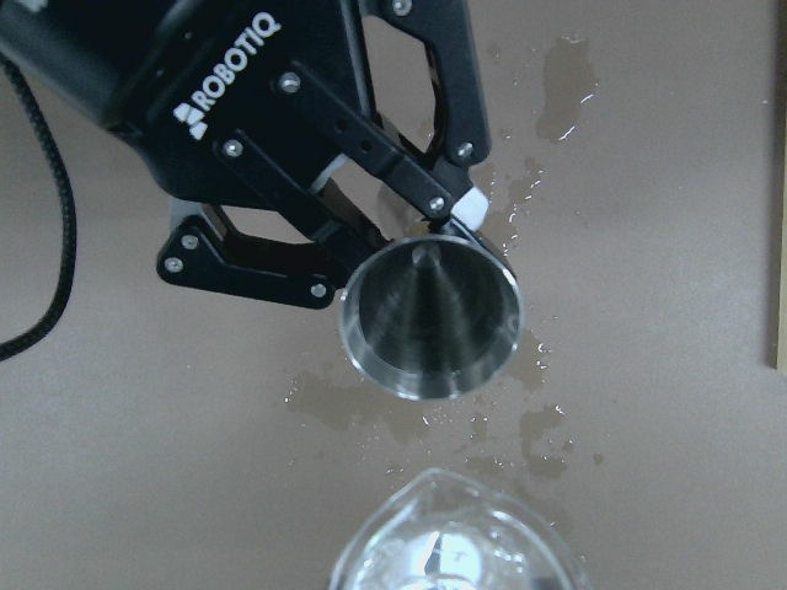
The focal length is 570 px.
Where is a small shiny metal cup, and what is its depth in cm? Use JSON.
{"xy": [433, 312], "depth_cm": 17.0}
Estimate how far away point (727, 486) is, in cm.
39.9
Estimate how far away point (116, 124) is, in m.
0.16
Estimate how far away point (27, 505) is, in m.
0.41
